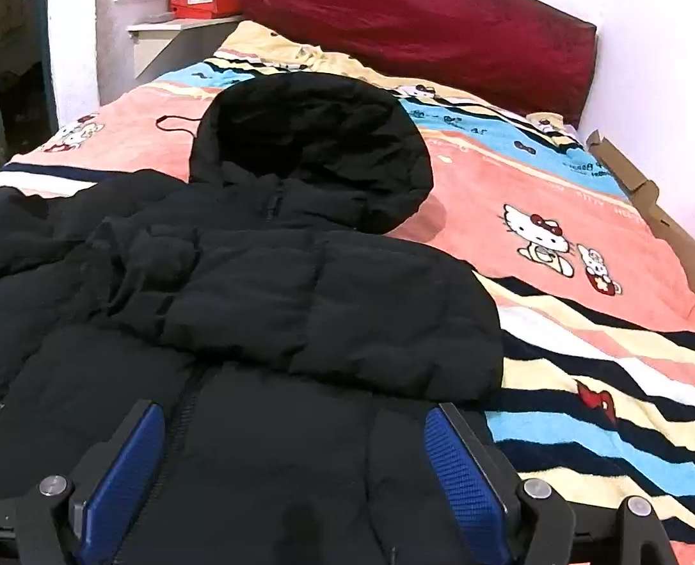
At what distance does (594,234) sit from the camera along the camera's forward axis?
73.2 cm

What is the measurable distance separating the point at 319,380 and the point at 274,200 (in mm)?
249

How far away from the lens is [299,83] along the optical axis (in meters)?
0.474

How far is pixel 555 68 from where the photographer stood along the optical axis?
125.9 cm

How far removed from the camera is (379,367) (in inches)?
11.26

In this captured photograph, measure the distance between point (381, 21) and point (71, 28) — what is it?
1125mm

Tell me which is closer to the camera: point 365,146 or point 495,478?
point 495,478

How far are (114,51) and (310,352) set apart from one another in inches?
55.00

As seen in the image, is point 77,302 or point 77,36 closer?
point 77,302

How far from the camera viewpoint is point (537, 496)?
6.9cm

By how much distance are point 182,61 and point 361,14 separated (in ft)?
2.311

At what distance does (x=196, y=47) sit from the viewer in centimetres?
124.4

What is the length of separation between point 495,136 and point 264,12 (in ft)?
3.329

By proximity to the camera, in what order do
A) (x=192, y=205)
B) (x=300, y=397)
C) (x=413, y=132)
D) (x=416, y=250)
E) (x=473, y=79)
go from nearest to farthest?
(x=300, y=397)
(x=416, y=250)
(x=192, y=205)
(x=413, y=132)
(x=473, y=79)

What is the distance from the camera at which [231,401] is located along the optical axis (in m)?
0.252

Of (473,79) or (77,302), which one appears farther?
(473,79)

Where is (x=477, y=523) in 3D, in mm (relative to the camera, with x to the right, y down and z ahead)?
(31, 52, 73)

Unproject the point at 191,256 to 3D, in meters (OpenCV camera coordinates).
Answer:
(-0.136, -0.024, 0.328)

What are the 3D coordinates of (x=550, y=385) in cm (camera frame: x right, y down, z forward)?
(22.6, 10.8, 38.3)

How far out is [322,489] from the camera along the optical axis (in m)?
0.204

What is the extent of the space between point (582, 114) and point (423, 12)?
779mm

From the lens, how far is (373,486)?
22.0 centimetres

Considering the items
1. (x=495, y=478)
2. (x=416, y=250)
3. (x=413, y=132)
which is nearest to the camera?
(x=495, y=478)
